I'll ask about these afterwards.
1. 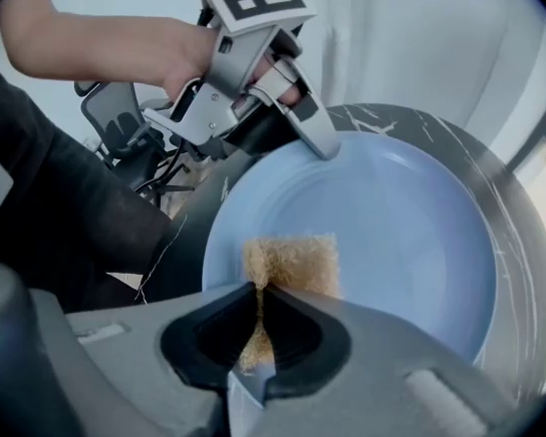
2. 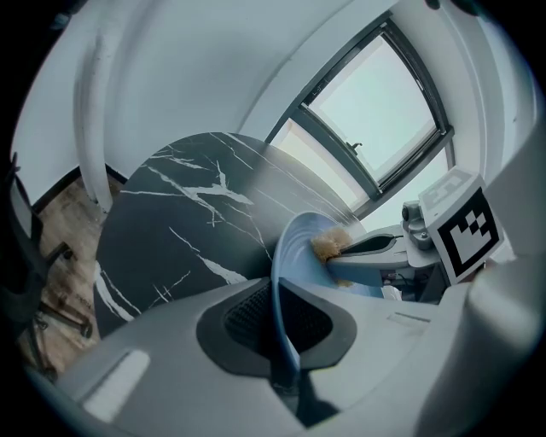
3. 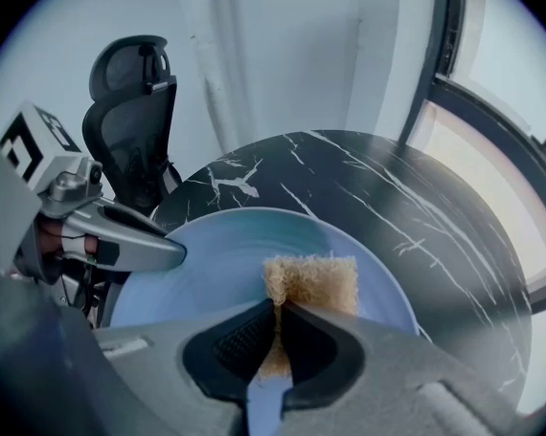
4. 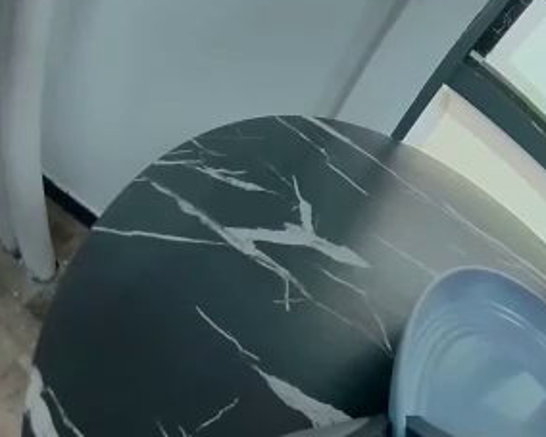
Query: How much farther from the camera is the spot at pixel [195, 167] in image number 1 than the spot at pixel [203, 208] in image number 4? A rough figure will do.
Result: 44 inches
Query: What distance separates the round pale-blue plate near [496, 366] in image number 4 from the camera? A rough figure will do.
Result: roughly 5 inches
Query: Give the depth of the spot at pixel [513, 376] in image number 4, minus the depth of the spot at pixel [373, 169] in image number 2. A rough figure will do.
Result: -26 inches
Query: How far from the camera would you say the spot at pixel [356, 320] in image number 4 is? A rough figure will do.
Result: roughly 5 inches
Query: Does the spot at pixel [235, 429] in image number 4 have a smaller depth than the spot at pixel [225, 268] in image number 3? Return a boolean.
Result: true
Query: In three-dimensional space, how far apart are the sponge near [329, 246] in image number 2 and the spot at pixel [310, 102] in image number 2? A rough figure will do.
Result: roughly 30 inches
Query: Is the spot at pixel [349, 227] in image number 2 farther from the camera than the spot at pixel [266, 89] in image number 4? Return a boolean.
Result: false
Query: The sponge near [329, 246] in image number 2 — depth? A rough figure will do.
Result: roughly 6 inches
